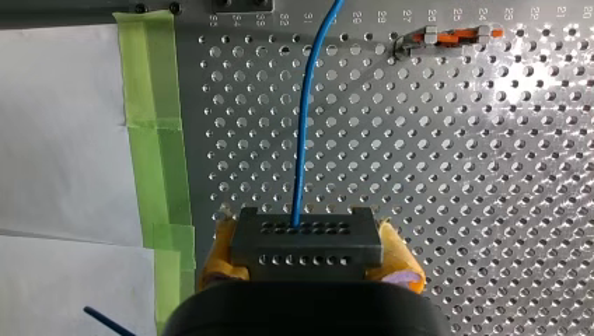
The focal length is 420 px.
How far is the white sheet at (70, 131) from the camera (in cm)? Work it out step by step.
Physical span ≈ 20.0 cm
Edge pixels: (70, 27), (70, 238)
Apparent span = 238 − 27 = 211 px
Depth = focal length × physical span ÷ apparent span = 420 × 20.0 ÷ 211 = 39.8 cm
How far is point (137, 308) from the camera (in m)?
0.437
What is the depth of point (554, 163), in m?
0.364
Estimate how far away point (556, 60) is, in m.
0.343
